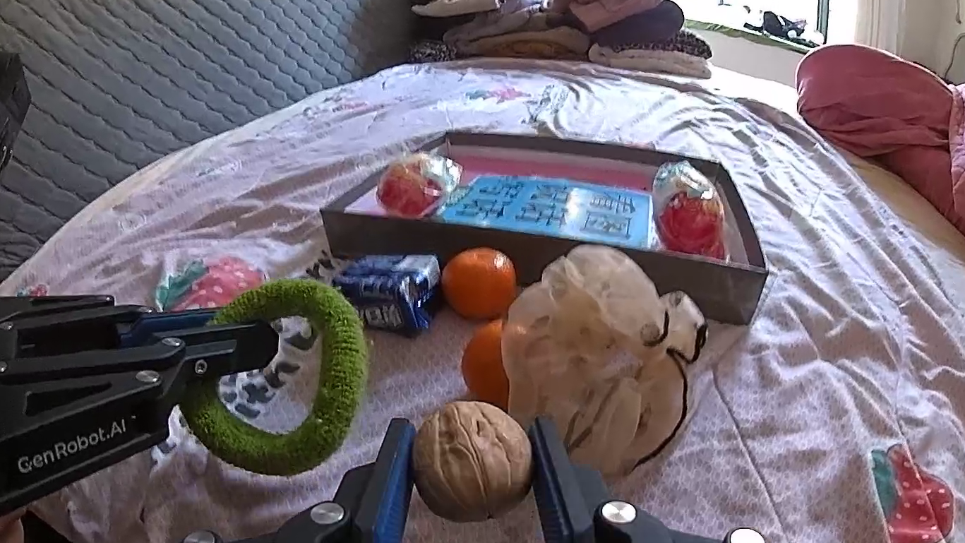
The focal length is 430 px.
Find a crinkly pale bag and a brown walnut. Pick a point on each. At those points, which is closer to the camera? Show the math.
Crinkly pale bag: at (591, 348), depth ≈ 15.5 cm
Brown walnut: at (472, 459), depth ≈ 9.9 cm
Depths: 9.9 < 15.5
Answer: brown walnut
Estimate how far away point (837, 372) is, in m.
0.18
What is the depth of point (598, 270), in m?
0.16
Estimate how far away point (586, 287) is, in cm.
15.7
